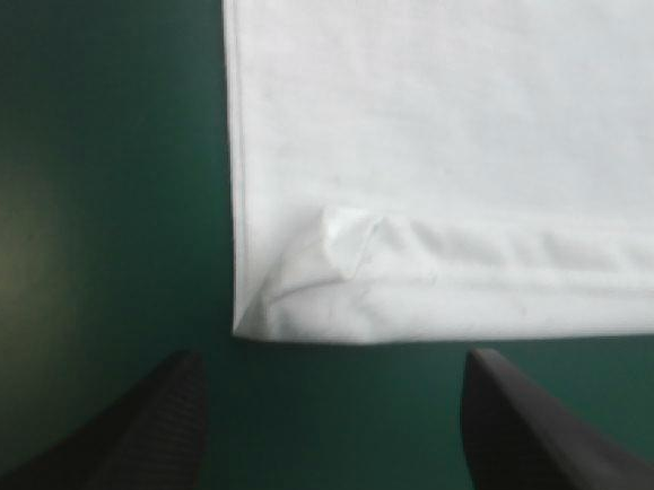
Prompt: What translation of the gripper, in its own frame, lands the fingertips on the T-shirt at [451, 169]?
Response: Right by 0.035 m; up by 0.033 m; forward by 0.064 m

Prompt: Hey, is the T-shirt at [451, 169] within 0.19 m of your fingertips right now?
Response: Yes

